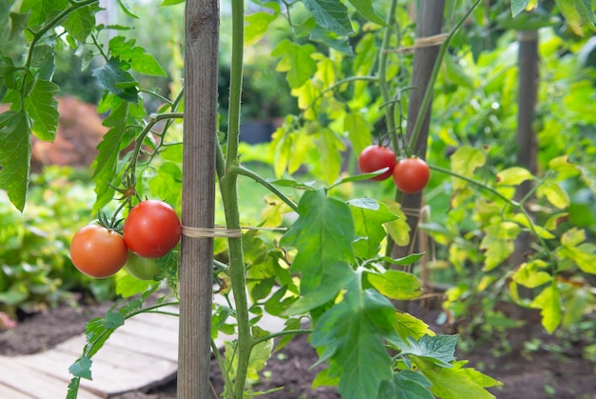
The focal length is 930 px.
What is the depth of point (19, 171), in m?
1.01
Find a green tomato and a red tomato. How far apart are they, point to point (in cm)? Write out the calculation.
Green tomato: at (142, 267), depth ~ 105.7 cm
Red tomato: at (151, 229), depth ~ 99.3 cm
Offset in the image plane ~ 5.0 cm
Depth offset = 105.7 - 99.3 = 6.4 cm
Straight-line distance = sqrt(offset in the image plane**2 + depth offset**2) = sqrt(5.0**2 + 6.4**2) = 8.1 cm
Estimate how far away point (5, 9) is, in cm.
83.8
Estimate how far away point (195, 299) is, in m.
1.03
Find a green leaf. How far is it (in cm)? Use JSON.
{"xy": [320, 237], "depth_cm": 90.2}
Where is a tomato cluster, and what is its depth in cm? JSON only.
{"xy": [130, 247], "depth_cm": 100.9}
